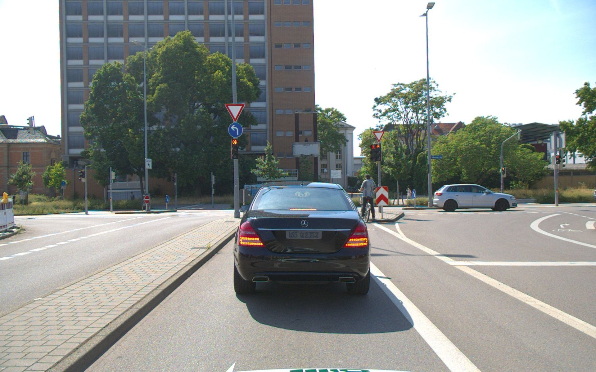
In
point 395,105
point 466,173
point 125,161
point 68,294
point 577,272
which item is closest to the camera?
point 68,294

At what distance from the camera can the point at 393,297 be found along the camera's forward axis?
22.1ft

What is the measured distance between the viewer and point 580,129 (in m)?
55.5

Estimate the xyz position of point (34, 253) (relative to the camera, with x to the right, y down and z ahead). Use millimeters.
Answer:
(-6355, 1601, 11877)

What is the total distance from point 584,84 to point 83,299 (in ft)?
192

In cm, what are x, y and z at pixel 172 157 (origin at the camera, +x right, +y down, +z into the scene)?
(-1509, -280, 5799)

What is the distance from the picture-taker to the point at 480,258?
1042cm

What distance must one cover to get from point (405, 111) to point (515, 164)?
89.5 feet

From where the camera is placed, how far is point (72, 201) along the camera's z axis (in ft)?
214

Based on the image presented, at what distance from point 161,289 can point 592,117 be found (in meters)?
58.8

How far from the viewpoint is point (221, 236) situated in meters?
13.5

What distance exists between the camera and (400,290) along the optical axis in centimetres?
728

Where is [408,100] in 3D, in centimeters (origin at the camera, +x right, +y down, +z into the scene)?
(1518, -1130, 7168)

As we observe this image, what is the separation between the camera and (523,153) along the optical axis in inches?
2068

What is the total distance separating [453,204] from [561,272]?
59.1 ft

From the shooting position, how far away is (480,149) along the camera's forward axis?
48981mm

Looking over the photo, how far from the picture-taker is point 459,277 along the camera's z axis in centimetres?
821

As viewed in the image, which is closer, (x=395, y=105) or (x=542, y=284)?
(x=542, y=284)

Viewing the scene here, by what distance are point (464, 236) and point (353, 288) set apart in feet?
29.3

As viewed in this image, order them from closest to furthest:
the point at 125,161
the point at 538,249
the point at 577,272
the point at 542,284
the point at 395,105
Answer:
the point at 542,284 → the point at 577,272 → the point at 538,249 → the point at 125,161 → the point at 395,105

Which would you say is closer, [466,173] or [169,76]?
[466,173]

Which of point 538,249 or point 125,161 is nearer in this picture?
point 538,249

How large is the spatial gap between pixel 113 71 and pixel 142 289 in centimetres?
5632
